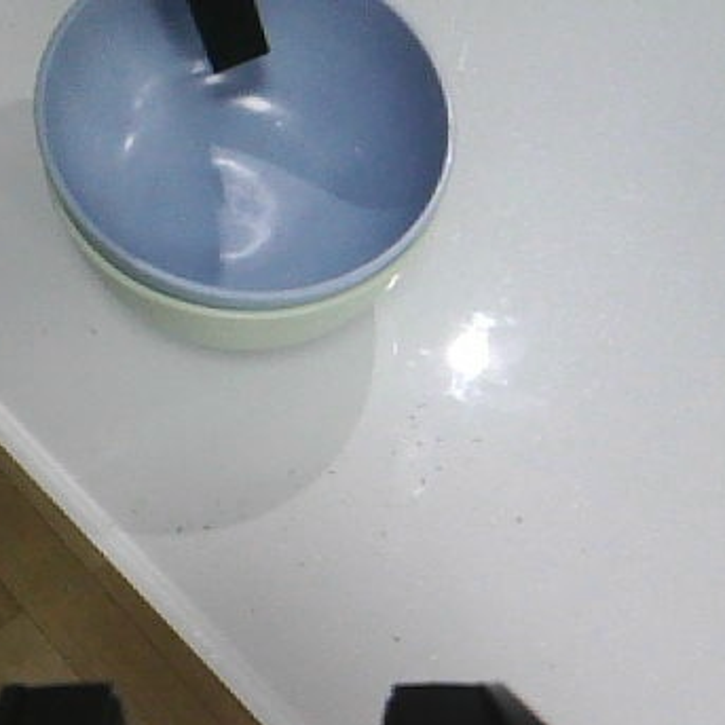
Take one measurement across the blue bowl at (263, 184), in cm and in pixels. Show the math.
Actual size ≈ 13.1 cm
Edges: (43, 155), (449, 155)
Apparent size = 449 - 43 = 406 px
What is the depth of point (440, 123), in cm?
34.6
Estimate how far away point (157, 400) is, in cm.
37.6
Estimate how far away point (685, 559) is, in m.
0.356
